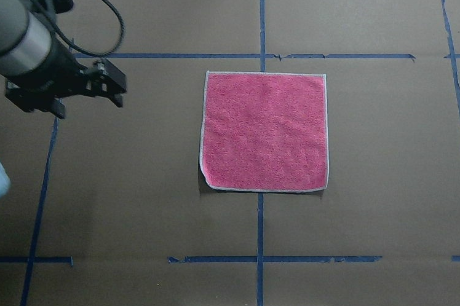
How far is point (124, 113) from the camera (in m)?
0.853
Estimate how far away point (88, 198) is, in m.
0.791
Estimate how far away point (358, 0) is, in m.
0.946
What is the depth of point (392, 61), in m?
0.898
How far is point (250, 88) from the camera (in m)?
0.868
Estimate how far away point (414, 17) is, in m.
0.934
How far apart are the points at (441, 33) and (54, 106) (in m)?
0.760
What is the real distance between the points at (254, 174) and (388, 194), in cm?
25.2
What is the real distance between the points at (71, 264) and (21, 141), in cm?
25.7
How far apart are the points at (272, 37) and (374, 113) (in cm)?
26.6
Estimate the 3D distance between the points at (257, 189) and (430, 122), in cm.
36.5
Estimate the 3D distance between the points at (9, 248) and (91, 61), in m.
0.380
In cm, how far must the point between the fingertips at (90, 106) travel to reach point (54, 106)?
5.0
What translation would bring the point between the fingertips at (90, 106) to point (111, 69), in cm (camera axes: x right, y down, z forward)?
5.9, -5.2, -7.2
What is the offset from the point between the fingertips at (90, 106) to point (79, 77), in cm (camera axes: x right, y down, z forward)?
2.6, -3.8, -9.9
